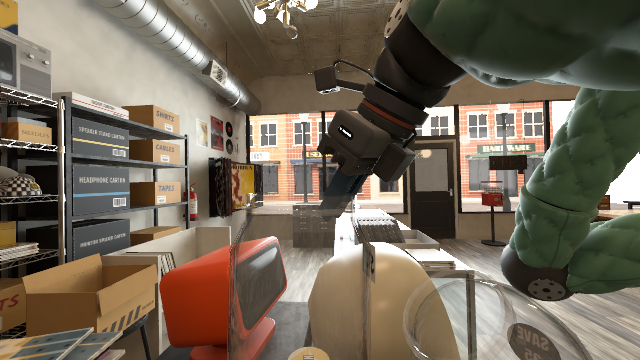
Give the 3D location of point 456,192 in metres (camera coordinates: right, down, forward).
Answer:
(2.931, 0.268, 4.917)

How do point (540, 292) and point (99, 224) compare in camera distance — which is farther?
point (99, 224)

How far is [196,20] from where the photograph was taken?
10.723 feet

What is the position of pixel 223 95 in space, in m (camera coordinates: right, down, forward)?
(-1.624, -1.422, 3.852)

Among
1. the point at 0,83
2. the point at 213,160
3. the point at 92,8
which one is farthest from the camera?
the point at 213,160

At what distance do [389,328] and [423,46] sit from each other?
1.228 feet

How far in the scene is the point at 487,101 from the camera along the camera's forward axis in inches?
192.12

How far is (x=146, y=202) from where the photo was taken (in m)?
2.13

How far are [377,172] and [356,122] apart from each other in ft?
0.20

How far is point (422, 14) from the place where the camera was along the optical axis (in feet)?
0.51

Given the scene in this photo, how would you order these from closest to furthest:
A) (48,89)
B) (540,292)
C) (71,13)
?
(540,292)
(48,89)
(71,13)

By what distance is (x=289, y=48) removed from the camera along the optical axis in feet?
13.83

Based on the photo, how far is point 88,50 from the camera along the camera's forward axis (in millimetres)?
1970

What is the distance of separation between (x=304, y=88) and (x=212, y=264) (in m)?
5.16

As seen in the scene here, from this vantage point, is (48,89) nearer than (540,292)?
No

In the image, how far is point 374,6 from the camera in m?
3.26

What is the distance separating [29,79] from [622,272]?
7.690 ft

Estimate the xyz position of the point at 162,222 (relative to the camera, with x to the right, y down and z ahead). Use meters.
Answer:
(-1.891, 0.510, 2.749)

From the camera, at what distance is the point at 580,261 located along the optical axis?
387 millimetres

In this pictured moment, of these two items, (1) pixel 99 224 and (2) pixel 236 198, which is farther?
(2) pixel 236 198

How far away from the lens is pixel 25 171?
1.55 metres

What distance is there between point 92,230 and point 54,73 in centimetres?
124.1

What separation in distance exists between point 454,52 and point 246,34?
451.3cm
